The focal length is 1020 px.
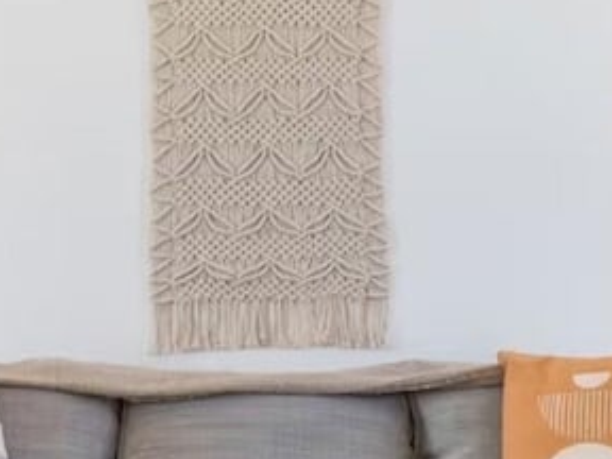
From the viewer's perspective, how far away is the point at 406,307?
272 cm

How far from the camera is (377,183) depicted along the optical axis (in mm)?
2735

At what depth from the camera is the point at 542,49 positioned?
9.16 ft

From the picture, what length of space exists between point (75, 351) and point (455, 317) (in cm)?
102

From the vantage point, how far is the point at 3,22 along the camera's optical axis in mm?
2754

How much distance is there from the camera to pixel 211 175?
2.72 metres

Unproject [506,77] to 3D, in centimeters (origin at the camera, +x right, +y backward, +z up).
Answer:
(53, -278, 40)

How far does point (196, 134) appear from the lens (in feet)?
8.96

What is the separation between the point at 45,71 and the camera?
2.75 meters

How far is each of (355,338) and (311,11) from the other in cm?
88

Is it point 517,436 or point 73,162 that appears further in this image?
point 73,162

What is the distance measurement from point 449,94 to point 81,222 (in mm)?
1042

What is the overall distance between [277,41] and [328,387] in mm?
965

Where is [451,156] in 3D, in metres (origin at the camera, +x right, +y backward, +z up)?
(0.39, -2.76, 0.19)

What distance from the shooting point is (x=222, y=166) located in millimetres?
2723

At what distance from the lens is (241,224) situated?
2.71 m

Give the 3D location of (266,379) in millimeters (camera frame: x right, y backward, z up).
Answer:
(-93, -2381, -354)

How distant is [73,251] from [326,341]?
0.72 meters

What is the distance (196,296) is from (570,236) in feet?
3.31
